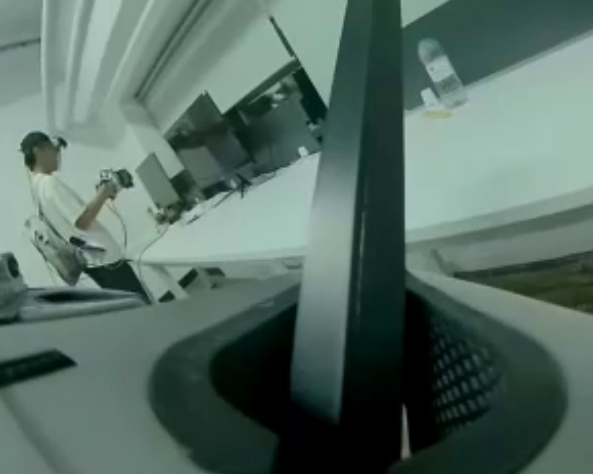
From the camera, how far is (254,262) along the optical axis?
0.802m

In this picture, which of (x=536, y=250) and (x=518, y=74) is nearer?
(x=518, y=74)

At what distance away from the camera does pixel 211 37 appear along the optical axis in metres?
1.570

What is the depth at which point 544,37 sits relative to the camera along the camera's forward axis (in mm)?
483

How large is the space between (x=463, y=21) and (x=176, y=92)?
2127mm

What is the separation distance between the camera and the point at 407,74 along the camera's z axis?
30.57 inches

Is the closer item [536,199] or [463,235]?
[536,199]

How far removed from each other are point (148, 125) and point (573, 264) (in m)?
3.109

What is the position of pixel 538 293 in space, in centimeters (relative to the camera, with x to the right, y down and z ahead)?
(87.9, 28.2, 100.2)

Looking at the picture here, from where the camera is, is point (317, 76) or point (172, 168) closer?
point (317, 76)

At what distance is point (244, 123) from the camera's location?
1.859m

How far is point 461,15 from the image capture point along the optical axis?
0.568 meters

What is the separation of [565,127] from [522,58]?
17.11 inches

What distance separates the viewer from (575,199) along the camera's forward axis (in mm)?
244

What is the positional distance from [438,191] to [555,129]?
198mm

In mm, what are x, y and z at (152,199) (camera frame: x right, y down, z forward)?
(-1172, -251, 2539)

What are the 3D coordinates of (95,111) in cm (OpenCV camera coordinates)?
(-210.9, -109.2, 284.8)

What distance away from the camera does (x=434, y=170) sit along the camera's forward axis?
48.7 centimetres

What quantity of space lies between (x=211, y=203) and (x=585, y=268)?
1830 mm

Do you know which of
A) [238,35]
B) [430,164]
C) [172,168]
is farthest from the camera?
[172,168]

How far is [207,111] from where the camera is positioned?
1.251 m

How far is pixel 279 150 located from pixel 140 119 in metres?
1.913

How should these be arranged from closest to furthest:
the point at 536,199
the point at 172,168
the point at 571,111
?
the point at 536,199, the point at 571,111, the point at 172,168
